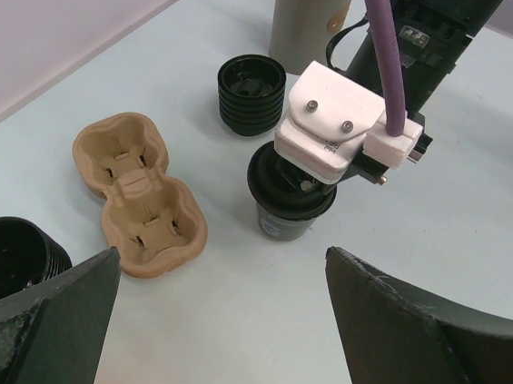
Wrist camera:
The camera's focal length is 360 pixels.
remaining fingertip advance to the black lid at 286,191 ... 6 inches
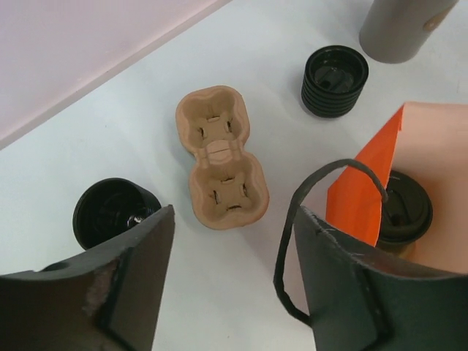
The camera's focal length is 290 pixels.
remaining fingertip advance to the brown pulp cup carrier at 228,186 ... 7 inches
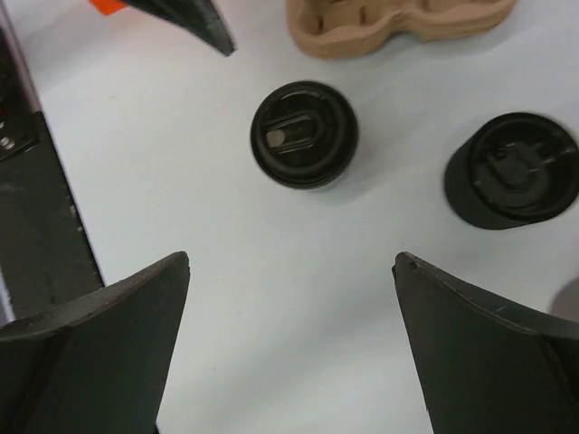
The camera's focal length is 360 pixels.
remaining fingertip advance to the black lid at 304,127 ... 6 inches
